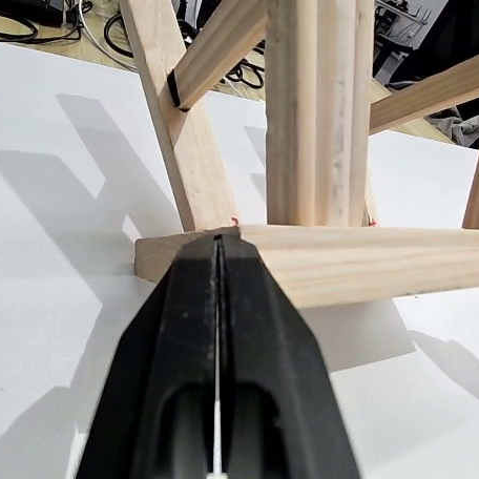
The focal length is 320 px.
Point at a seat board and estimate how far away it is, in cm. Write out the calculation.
Location: (389, 264)
Edge pixels: (345, 302), (346, 228)
Size in pixels = √((346 − 345)² + (302 − 228)²) = 74 px
Actual size ≈ 2.7 cm
Depth = focal length × actual size / size in pixels = 320 × 2.7 / 74 = 11.7 cm
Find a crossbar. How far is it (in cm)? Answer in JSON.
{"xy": [216, 37], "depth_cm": 14.9}
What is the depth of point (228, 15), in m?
0.143
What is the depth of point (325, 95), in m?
0.110
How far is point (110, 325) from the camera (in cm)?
18.2
